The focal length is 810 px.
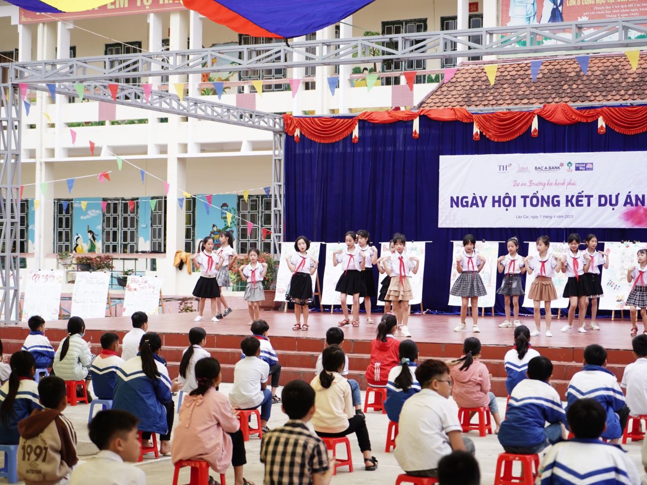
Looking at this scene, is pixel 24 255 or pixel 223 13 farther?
pixel 24 255

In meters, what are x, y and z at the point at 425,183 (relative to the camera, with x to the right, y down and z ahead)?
(1.67, -0.98, 13.37)

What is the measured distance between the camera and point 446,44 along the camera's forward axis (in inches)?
364

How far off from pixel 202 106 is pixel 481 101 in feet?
17.5

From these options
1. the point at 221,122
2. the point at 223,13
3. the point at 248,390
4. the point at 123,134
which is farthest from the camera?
the point at 123,134

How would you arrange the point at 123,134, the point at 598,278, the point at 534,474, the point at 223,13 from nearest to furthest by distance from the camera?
the point at 534,474, the point at 223,13, the point at 598,278, the point at 123,134

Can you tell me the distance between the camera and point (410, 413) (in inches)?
155

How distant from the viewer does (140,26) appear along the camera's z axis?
794 inches

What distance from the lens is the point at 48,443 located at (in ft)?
13.1

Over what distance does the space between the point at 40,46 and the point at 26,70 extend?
30.0 ft

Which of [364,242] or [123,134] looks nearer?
[364,242]

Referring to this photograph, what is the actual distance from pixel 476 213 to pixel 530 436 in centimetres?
878

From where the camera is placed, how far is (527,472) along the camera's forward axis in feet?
14.5

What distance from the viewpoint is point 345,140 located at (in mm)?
13844

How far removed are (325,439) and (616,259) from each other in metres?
8.18

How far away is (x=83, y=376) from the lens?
730 centimetres

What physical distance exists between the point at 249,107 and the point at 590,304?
9039 millimetres

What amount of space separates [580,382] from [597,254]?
19.7 ft

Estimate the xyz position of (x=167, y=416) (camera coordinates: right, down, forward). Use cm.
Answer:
(-113, 127, 592)

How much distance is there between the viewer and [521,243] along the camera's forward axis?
12720 millimetres

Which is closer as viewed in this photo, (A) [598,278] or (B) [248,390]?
(B) [248,390]

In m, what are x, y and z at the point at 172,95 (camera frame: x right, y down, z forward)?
(-2.26, -2.21, 12.18)

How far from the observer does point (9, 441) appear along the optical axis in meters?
4.97
